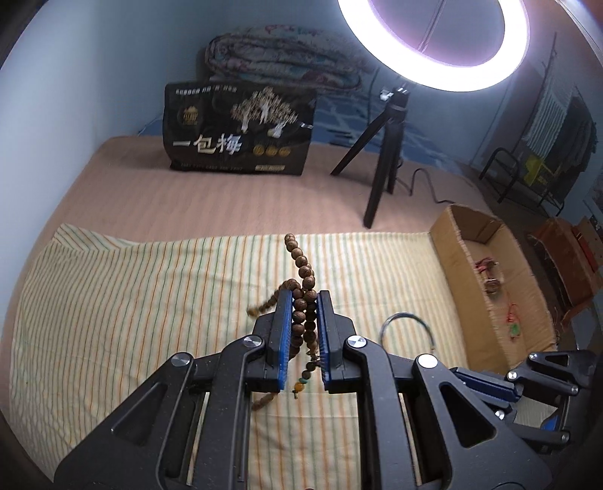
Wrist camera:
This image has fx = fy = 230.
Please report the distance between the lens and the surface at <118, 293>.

7.3 in

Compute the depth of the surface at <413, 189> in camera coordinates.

17.2 in

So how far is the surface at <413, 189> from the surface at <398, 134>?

7.5 in

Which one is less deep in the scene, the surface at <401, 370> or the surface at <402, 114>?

the surface at <401, 370>

